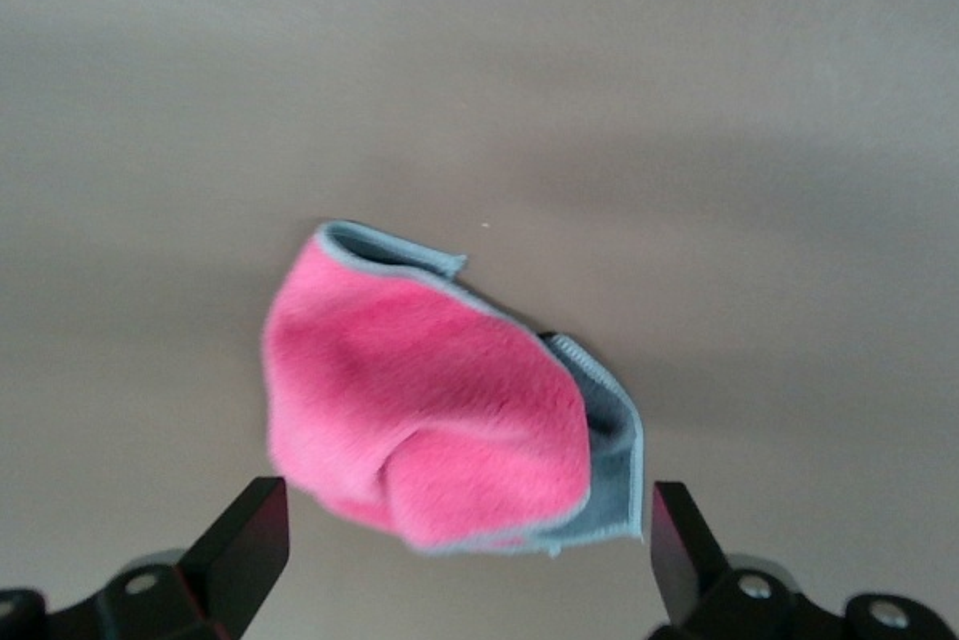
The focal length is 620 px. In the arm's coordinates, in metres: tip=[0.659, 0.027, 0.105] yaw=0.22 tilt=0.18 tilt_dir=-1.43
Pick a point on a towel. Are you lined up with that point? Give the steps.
Towel: at (446, 429)
Spot straight below the gripper: (487, 379)
Error right in the image ≈ -0.014 m
Error up in the image ≈ -0.013 m
Image right, in the arm's axes = (cos(yaw), sin(yaw)) = (cos(0.22), sin(0.22)) = (0.976, 0.218)
Image up, in the arm's axes = (-sin(yaw), cos(yaw)) = (-0.218, 0.976)
Move = error right * image right + error up * image up = -0.014 * (0.976, 0.218) + (-0.013) * (-0.218, 0.976) = (-0.011, -0.016) m
Target = tip + move = (0.659, 0.027) + (-0.011, -0.016) = (0.648, 0.011) m
Length of the move = sqrt((-0.011)^2 + (-0.016)^2) = 0.019 m
Lined up (within 0.02 m)? 0.019 < 0.02, so yes
